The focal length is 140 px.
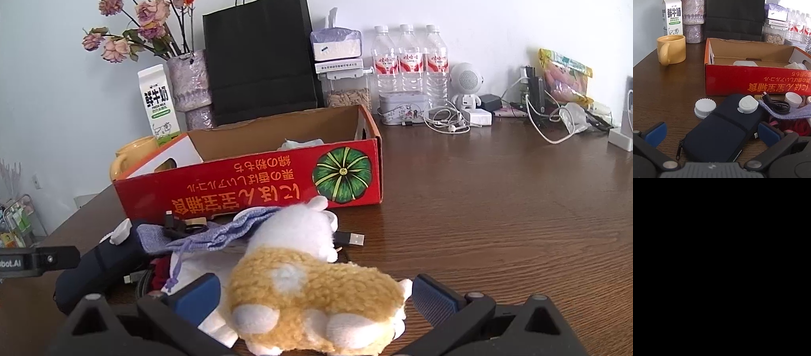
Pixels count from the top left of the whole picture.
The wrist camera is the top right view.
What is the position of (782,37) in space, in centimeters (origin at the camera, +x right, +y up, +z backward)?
(29.5, 24.3, -61.3)

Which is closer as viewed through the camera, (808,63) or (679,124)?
(679,124)

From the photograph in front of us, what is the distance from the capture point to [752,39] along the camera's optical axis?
24.52 inches

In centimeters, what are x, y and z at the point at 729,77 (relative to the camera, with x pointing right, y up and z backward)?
(1.5, 2.2, -27.5)

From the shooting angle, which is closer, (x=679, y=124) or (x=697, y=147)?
(x=697, y=147)

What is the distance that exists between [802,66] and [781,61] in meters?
0.175

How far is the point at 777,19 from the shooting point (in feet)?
1.806

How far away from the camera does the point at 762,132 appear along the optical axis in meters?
0.128

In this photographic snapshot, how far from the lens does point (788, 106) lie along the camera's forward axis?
236mm

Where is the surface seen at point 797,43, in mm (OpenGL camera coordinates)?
(371, 221, -608)

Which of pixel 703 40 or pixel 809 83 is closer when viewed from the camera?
pixel 809 83

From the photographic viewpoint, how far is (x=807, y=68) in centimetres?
40.8

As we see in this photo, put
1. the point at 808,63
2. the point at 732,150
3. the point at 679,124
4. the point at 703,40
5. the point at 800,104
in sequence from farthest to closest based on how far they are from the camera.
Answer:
the point at 703,40 → the point at 808,63 → the point at 800,104 → the point at 679,124 → the point at 732,150

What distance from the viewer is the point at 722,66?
0.854 feet

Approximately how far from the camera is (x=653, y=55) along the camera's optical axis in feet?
1.624

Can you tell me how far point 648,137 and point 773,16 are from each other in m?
0.637

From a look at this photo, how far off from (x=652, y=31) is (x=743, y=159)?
2.633 feet

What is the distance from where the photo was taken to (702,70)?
1.341 ft

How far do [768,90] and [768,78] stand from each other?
1.17 inches

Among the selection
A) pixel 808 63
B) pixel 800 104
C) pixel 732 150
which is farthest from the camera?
pixel 808 63

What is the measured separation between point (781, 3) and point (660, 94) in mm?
728

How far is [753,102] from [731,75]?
0.261ft

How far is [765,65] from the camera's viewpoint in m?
0.465
